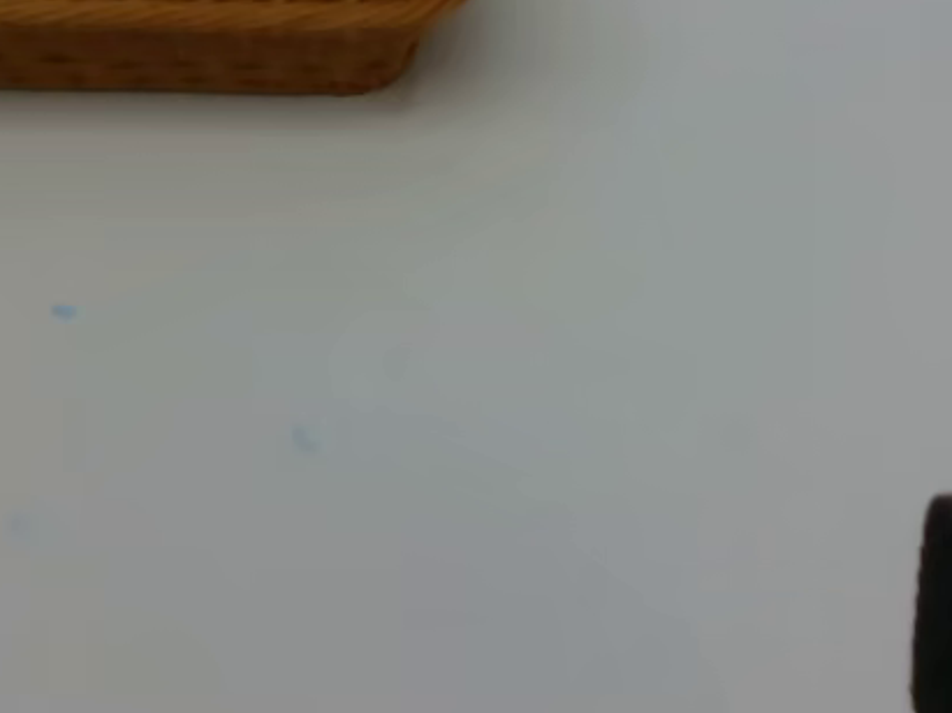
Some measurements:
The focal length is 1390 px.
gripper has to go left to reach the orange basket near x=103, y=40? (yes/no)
yes

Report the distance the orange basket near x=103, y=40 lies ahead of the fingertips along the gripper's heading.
39.9 centimeters

